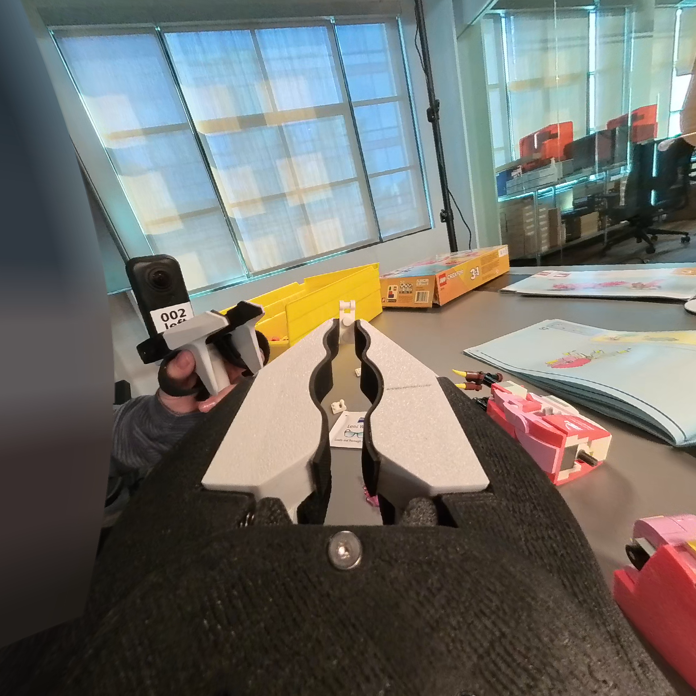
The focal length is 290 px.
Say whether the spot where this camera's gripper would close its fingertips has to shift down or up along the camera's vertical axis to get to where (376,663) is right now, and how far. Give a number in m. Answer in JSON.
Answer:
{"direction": "down", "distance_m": 0.056}

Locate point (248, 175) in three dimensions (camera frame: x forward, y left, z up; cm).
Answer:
(275.7, 93.9, 163.1)

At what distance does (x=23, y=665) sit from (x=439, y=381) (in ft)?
1.075

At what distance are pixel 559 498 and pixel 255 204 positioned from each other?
10.666ft

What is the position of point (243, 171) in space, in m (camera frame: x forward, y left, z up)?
(2.735, 0.983, 1.652)

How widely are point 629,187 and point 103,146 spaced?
4647 mm

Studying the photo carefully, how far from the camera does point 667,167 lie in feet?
8.475

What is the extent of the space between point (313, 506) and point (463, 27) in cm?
417.3

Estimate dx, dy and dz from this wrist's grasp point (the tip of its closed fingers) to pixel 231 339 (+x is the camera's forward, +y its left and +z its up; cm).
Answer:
(10.5, 10.3, -0.6)

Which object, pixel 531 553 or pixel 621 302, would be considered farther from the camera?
pixel 621 302

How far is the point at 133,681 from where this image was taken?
3.8cm

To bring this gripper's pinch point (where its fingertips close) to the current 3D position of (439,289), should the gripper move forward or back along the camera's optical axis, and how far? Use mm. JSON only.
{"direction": "forward", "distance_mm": 381}

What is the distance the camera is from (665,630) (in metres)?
0.095

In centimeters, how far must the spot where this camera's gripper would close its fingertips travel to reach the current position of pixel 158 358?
17.5

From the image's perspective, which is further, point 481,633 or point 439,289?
point 439,289

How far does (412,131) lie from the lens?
10.773 feet

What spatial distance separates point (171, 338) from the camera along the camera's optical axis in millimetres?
209

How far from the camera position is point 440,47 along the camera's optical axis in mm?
2868

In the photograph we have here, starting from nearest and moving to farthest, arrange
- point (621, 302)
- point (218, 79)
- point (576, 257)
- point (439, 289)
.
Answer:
point (621, 302) → point (439, 289) → point (218, 79) → point (576, 257)

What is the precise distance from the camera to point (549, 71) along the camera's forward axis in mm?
3739

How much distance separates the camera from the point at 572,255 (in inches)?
134.72

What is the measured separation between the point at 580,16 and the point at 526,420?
625.9 cm

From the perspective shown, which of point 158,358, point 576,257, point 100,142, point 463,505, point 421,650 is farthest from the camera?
point 576,257

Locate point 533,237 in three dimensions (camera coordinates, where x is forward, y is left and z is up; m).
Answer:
(3.332, -2.112, 1.260)

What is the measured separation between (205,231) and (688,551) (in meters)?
3.216

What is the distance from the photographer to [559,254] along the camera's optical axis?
3533 millimetres

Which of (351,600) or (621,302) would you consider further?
(621,302)
